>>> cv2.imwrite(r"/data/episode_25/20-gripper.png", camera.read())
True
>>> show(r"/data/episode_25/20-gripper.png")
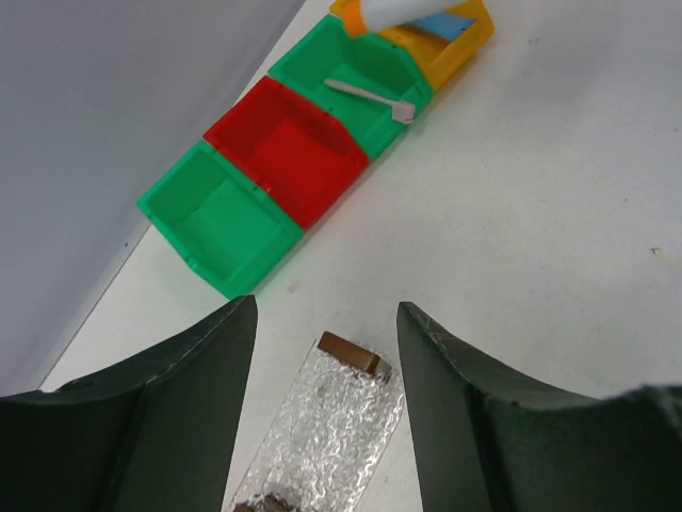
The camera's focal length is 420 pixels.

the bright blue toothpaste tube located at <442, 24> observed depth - 54.1 cm
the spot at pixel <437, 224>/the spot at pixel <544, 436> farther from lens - the spot at pixel <437, 224>
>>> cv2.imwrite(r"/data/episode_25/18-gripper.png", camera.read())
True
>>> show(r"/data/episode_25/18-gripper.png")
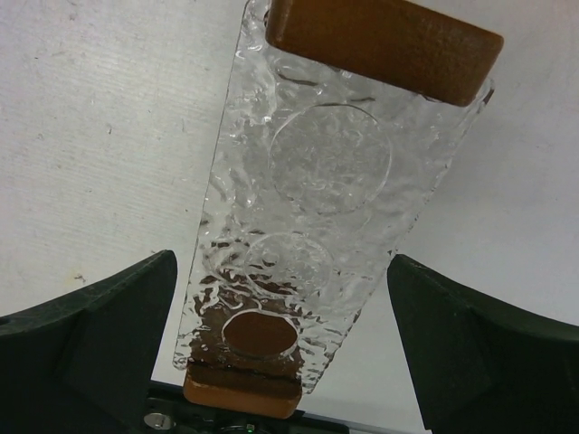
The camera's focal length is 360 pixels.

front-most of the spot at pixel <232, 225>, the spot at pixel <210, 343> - the spot at pixel <232, 225>
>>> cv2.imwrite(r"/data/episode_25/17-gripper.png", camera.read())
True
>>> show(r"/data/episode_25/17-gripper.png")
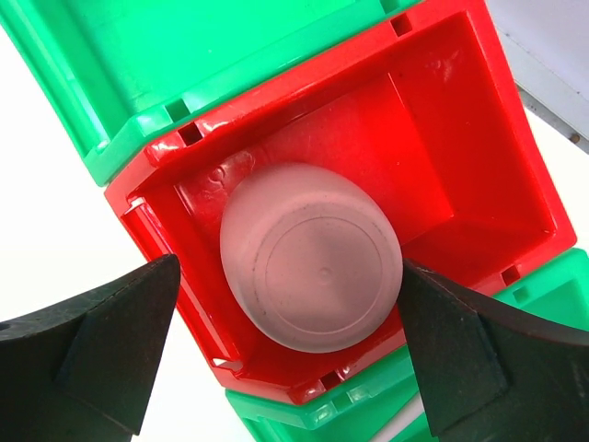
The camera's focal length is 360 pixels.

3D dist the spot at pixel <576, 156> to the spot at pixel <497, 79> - 14.3 cm
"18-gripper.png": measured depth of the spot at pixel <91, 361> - 8.4 cm
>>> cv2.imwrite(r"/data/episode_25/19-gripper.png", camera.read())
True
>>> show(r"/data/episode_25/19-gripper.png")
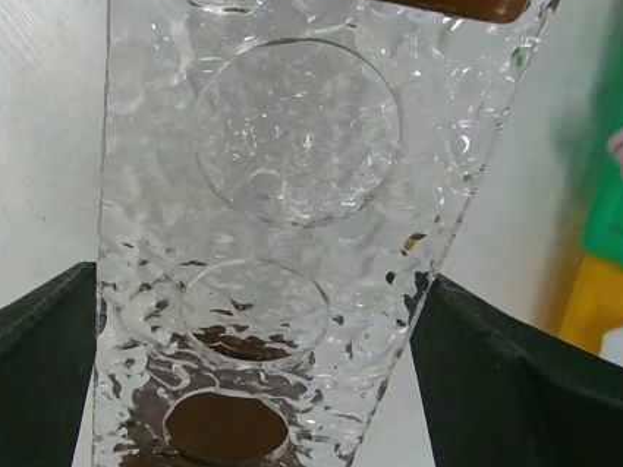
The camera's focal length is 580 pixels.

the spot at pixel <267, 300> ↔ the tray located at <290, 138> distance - 4.1 cm
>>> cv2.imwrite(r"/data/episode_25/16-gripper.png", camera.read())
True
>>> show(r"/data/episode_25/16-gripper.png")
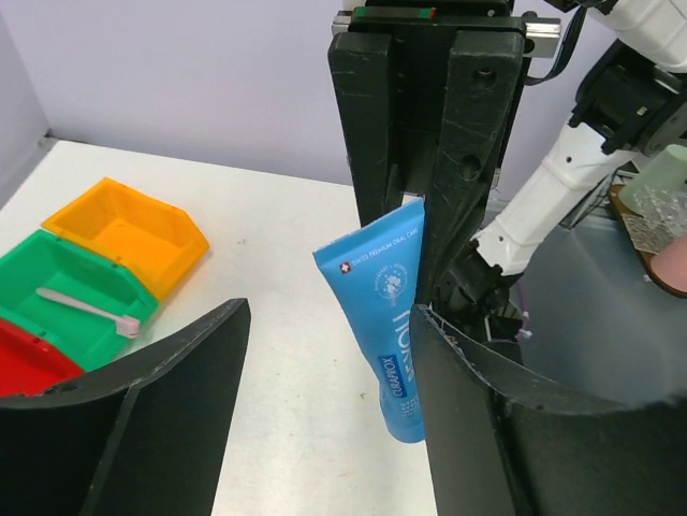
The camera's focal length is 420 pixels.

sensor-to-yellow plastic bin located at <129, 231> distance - 66.8 cm
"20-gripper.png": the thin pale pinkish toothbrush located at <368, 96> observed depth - 54.1 cm
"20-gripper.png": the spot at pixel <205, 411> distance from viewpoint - 9.7 cm
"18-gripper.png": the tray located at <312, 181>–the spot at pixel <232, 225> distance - 3.4 cm
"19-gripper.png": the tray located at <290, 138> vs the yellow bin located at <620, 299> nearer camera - the tray
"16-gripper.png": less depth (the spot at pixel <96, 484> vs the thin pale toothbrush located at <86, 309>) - the spot at pixel <96, 484>
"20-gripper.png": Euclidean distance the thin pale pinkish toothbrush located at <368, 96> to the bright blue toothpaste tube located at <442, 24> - 13.7 cm
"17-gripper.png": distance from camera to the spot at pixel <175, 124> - 13.1 cm
